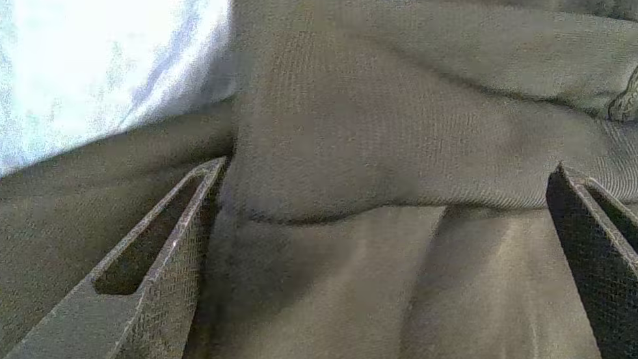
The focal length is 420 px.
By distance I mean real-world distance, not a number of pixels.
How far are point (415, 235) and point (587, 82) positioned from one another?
0.368 ft

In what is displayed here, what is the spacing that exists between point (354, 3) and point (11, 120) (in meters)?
0.102

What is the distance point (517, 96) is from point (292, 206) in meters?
0.106

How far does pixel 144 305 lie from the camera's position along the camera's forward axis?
0.074 meters

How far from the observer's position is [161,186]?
0.120 metres

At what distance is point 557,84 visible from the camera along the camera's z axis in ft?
0.556

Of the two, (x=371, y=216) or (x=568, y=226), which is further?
(x=371, y=216)

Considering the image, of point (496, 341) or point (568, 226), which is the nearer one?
point (568, 226)

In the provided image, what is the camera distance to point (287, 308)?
12.0cm

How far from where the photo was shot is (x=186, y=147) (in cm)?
12.2

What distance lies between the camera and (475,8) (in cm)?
14.3

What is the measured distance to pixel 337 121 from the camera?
0.123 metres

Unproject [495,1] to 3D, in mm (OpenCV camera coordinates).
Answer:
(75, -75, 174)

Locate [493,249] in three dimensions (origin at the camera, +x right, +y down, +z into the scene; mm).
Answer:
(63, 25, 147)

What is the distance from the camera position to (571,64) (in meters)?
0.166

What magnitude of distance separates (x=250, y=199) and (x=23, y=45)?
76 millimetres

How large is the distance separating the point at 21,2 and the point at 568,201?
6.10 inches

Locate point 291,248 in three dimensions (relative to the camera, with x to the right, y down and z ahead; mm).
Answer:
(-8, 20, 124)

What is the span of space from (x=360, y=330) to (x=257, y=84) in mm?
79

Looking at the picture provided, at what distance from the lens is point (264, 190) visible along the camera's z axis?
118 millimetres
